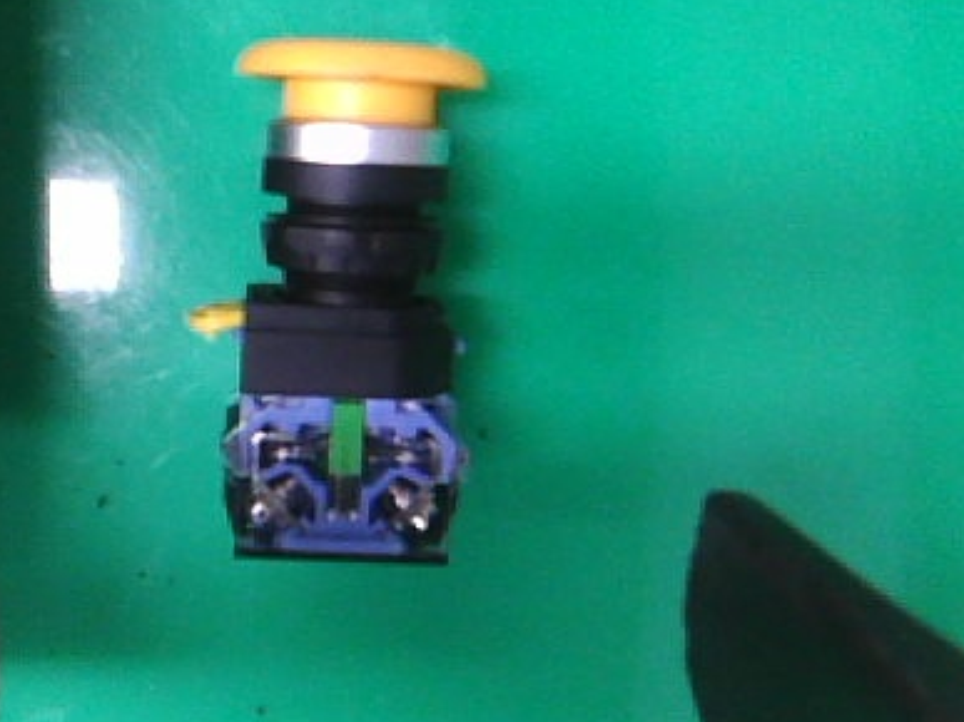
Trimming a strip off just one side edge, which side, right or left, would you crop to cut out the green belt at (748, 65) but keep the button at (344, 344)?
Right
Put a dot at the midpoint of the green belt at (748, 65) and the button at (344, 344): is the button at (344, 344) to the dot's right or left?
Left
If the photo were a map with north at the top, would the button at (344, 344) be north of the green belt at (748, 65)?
No
